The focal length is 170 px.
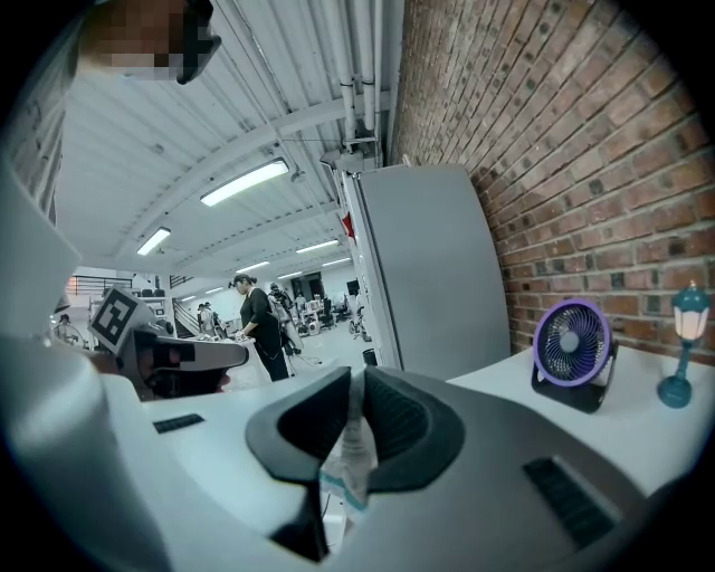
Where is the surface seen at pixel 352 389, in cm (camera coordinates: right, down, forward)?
(-0.2, 6.8, 9.9)

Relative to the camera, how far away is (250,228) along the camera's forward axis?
3230 mm

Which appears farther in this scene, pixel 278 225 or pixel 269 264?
pixel 269 264

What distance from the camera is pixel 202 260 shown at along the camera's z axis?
10.949 ft

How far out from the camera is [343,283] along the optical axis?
12.629 ft

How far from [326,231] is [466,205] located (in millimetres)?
3371

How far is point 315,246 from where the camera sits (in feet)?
11.918

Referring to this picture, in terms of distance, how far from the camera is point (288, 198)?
2665 millimetres

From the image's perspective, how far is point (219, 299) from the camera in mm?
3427

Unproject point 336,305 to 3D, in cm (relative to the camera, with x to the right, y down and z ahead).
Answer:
(-44.6, 48.7, 386.0)

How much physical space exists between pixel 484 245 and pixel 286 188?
9.231 ft

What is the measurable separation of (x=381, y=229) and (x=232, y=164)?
7.528 feet

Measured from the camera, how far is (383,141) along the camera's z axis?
171.9cm

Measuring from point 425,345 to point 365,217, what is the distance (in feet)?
1.703

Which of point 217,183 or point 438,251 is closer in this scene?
point 438,251

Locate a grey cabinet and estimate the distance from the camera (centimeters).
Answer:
(431, 268), 57.8 centimeters

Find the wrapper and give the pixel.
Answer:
(350, 466)

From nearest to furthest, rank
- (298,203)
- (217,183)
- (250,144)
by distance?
(250,144) → (217,183) → (298,203)

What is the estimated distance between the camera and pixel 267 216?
299.1cm
